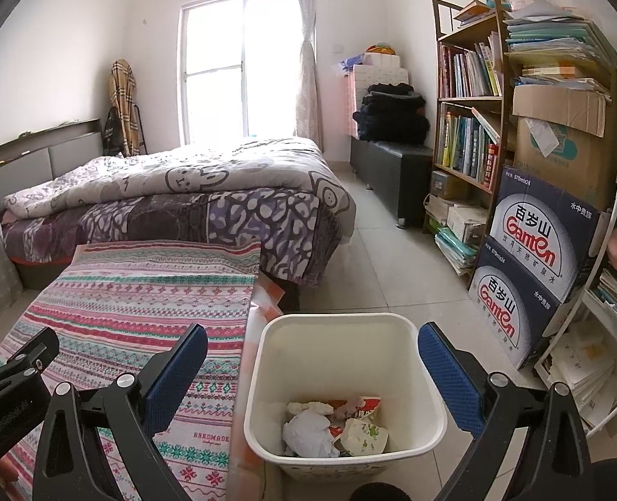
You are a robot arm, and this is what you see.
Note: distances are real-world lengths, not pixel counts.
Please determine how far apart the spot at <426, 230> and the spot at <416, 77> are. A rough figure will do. roughly 133 cm
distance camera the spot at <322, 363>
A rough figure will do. roughly 42 cm
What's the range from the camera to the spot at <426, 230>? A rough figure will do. roughly 124 cm
